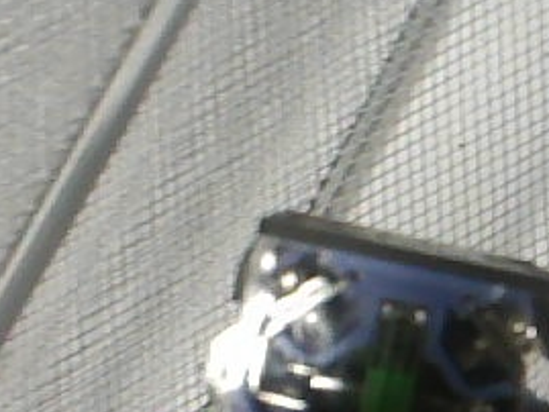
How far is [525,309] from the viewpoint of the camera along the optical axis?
103 millimetres

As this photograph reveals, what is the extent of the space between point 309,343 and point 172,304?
21.4cm

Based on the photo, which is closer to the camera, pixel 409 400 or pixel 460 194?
pixel 409 400

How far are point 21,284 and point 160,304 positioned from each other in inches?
5.81

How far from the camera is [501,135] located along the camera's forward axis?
1.036 feet

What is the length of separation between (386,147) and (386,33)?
3.7cm

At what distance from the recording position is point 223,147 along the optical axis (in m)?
0.322

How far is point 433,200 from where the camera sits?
31.6cm

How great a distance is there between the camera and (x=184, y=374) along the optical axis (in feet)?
1.031

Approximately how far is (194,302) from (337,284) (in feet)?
0.703

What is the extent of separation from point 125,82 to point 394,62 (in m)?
0.167

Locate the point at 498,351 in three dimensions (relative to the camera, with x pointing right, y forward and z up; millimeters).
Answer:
(23, 102, -15)

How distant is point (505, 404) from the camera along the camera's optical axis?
0.336ft

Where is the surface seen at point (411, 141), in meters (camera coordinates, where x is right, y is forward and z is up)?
(0.044, 0.319, 0.021)

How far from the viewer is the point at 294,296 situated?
0.349 ft

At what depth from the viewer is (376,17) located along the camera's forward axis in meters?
0.325

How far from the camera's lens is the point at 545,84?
1.038 ft

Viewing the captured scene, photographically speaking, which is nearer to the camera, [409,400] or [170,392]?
[409,400]

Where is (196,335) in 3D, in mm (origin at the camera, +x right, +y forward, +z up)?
(-24, 315, -41)

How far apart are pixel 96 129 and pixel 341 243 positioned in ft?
0.244
